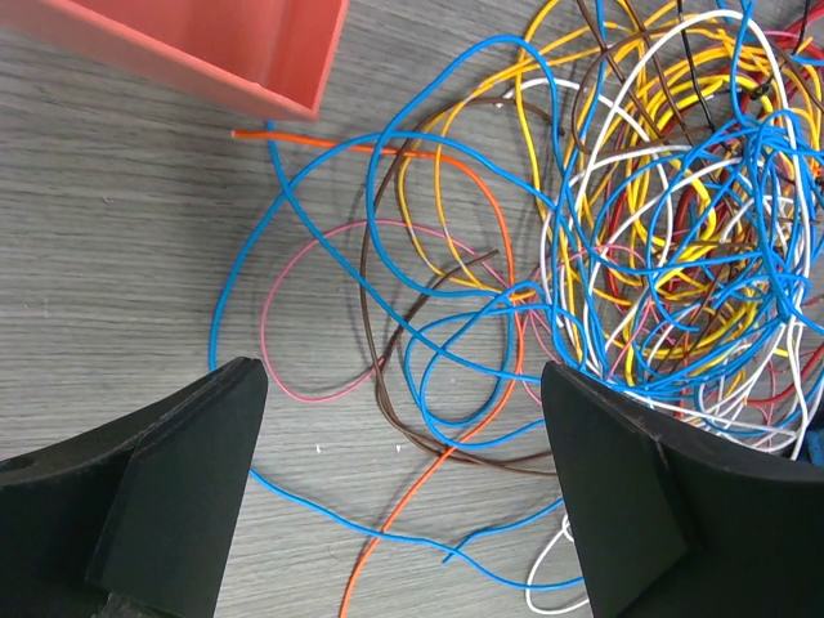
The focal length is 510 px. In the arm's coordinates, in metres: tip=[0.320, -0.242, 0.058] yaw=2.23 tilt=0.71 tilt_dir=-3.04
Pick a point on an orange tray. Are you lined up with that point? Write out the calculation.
Orange tray: pixel (255, 57)
Spot straight below the gripper: (355, 331)
Gap right in the picture ≈ -0.030 m
Gap up in the picture ≈ 0.089 m
Picture right, in the arm's axes = (cos(yaw), sin(yaw)) = (cos(2.23), sin(2.23)) = (-0.612, 0.790)
Picture up, in the arm's axes = (-sin(yaw), cos(yaw)) = (-0.790, -0.612)
Move = gap right × picture right + gap up × picture up = -0.030 × (-0.612, 0.790) + 0.089 × (-0.790, -0.612) = (-0.052, -0.078) m
Target = tip + move = (0.320, -0.242) + (-0.052, -0.078) = (0.268, -0.320) m
Length of the move = √((-0.052)² + (-0.078)²) = 0.094 m
Lined up (within 0.02 m)? 0.094 ≥ 0.02, so no
